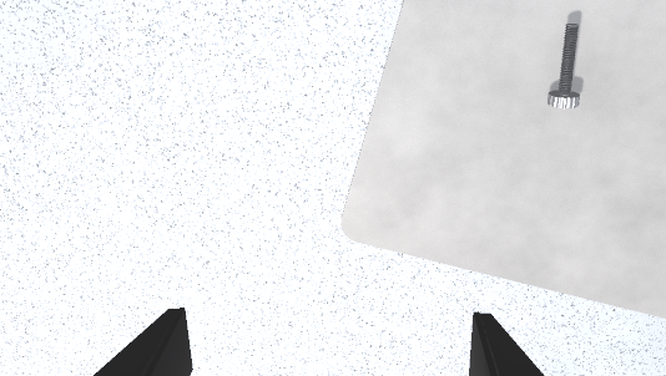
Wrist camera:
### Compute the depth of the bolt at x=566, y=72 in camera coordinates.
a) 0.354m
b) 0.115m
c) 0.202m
a

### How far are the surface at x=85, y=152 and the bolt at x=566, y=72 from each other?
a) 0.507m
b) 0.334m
b

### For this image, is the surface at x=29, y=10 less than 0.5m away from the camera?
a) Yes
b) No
a

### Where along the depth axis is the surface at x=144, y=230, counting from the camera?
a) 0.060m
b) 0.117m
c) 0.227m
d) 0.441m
d

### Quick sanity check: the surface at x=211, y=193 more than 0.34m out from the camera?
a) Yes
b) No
a

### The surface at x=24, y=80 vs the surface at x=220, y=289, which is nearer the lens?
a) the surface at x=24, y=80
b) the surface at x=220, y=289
a

